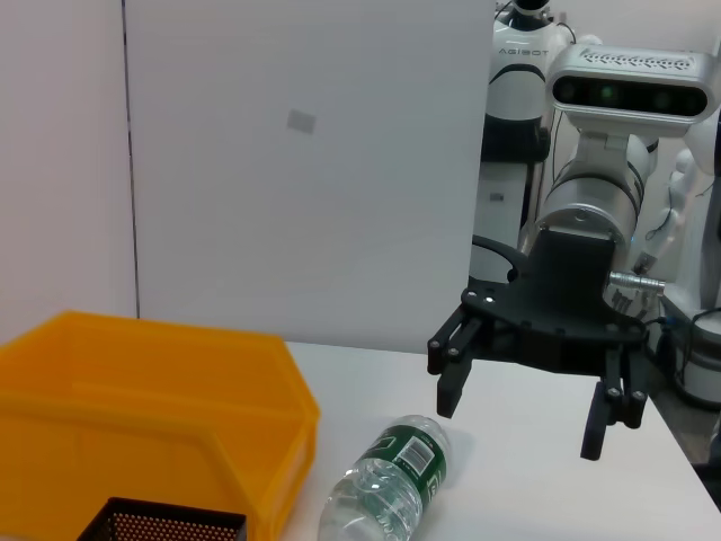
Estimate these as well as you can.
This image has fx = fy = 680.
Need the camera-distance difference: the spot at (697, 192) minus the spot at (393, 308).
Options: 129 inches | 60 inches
60 inches
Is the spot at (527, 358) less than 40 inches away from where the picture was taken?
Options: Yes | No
Yes
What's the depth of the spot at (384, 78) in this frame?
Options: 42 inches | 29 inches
29 inches
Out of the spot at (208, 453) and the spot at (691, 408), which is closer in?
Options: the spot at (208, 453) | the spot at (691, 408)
the spot at (208, 453)
